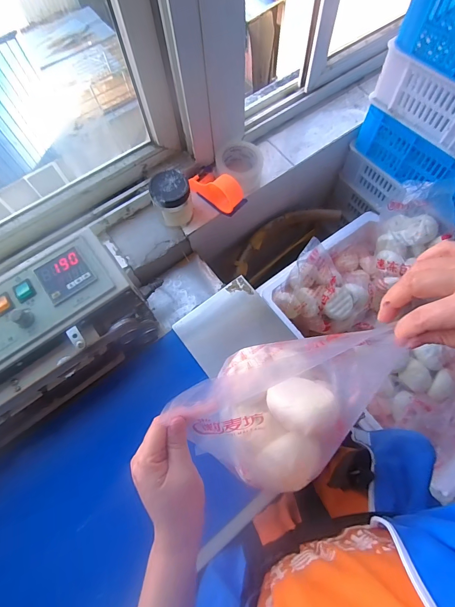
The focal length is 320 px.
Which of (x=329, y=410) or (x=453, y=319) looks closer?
(x=453, y=319)

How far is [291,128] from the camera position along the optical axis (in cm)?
84.4

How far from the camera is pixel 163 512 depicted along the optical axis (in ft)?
0.987

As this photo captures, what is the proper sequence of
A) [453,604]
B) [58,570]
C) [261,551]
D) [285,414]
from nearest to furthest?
[453,604]
[285,414]
[261,551]
[58,570]

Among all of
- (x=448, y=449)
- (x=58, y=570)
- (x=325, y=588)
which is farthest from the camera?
(x=448, y=449)

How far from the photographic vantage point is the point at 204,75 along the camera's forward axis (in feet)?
1.923

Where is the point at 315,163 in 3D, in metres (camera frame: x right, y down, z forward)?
(0.262, -0.418, 0.924)

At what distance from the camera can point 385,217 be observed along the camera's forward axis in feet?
2.717

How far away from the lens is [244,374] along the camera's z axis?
0.384 m

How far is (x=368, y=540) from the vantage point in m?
0.324

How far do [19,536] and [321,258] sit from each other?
0.794 meters

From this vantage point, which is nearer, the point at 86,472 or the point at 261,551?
the point at 261,551

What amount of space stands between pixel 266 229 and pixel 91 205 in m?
0.452

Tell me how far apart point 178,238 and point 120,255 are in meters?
0.135

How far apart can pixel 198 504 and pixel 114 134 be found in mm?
679

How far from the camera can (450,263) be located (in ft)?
0.867

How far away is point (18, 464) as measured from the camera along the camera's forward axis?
542 mm

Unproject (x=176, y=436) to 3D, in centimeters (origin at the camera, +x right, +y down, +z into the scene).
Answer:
(-5.0, 12.8, 31.7)

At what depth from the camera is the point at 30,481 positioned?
1.829ft

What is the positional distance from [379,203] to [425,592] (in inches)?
35.11

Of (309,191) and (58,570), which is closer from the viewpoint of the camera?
(58,570)

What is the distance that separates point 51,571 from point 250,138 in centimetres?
96.8

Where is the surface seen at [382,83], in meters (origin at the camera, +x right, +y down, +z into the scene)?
(0.347, -0.496, 0.688)
